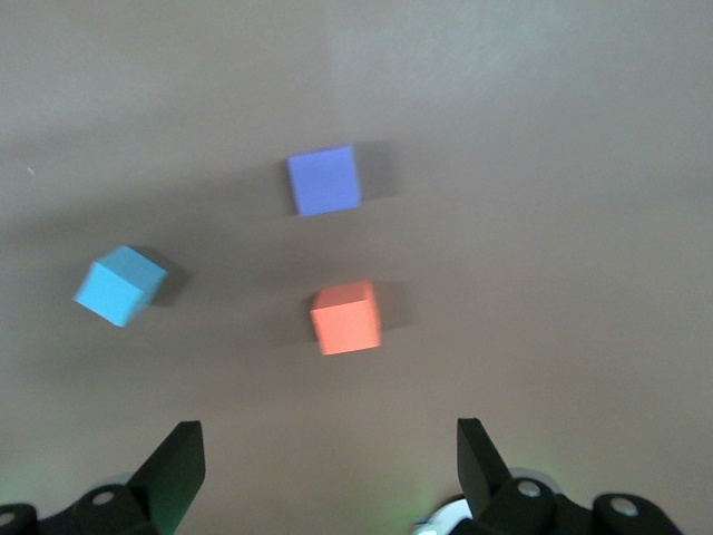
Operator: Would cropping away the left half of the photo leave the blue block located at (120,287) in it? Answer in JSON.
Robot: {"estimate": "no"}
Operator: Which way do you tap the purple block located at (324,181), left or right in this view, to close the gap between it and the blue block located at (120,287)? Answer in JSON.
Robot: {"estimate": "left"}
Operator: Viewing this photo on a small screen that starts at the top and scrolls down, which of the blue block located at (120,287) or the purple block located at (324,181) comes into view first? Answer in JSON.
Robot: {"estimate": "the purple block"}
